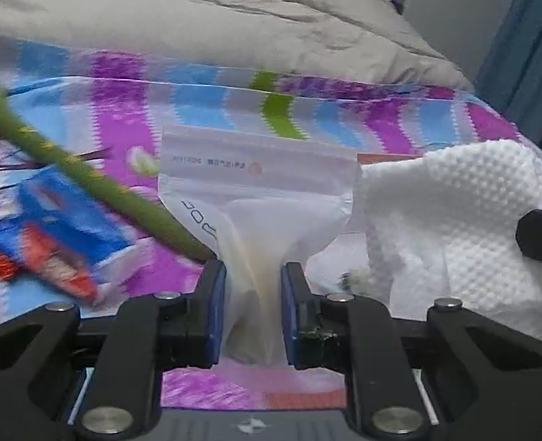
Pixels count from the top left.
How much is the distance from point 138,151 to point 146,178 (centimetres)? Digits only. Answer: 4.6
How far off is point 541,116 from whoever took this picture (centimetres)? Digits only. Answer: 217.7
Estimate how far from the lens point 146,178 is. Measure in centimetres. Digits only. Answer: 57.3
Give me the range from the camera to point 46,1. Measure in centimetres. Digits only. Answer: 66.9
Could you estimate how far point 431,89 is from the camera (centimetres)? Digits only. Answer: 97.2
distance camera point 26,73
Measure in centimetres. Digits only. Answer: 62.5
What is the range offset of point 291,60 behind point 138,151 (centimetres)? Digits only. Answer: 21.2
